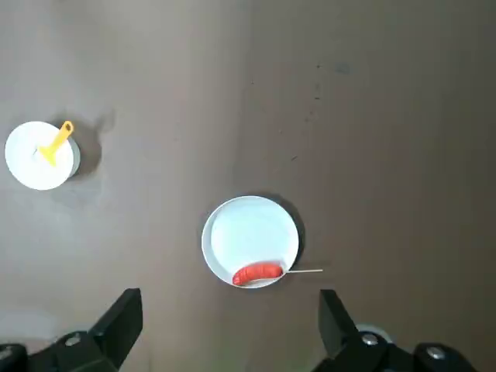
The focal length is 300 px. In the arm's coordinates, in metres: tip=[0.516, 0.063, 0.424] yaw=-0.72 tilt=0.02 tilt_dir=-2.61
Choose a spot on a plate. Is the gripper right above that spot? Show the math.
Plate: at (250, 230)
Spot straight below the gripper: (246, 186)
Gap right in the image ≈ 0.007 m
Gap up in the image ≈ -0.086 m
Image right, in the arm's axes = (cos(yaw), sin(yaw)) = (cos(-0.72), sin(-0.72)) = (0.752, -0.659)
Image up, in the arm's axes = (-sin(yaw), cos(yaw)) = (0.659, 0.752)
Move = gap right × image right + gap up × image up = 0.007 × (0.752, -0.659) + (-0.086) × (0.659, 0.752) = (-0.051, -0.069) m
Goal = tip + move = (0.516, 0.063) + (-0.051, -0.069) = (0.465, -0.006) m
Length of the move = √((-0.051)² + (-0.069)²) = 0.086 m
Lined up (within 0.02 m)? 0.086 ≥ 0.02, so no
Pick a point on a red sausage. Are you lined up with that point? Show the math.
Red sausage: at (262, 270)
Spot straight below the gripper: (246, 186)
Gap right in the image ≈ 0.029 m
Gap up in the image ≈ -0.158 m
Image right, in the arm's axes = (cos(yaw), sin(yaw)) = (cos(-0.72), sin(-0.72)) = (0.752, -0.659)
Image up, in the arm's axes = (-sin(yaw), cos(yaw)) = (0.659, 0.752)
Move = gap right × image right + gap up × image up = 0.029 × (0.752, -0.659) + (-0.158) × (0.659, 0.752) = (-0.082, -0.138) m
Goal = tip + move = (0.516, 0.063) + (-0.082, -0.138) = (0.434, -0.075) m
Length of the move = √((-0.082)² + (-0.138)²) = 0.161 m
Lined up (within 0.02 m)? 0.161 ≥ 0.02, so no
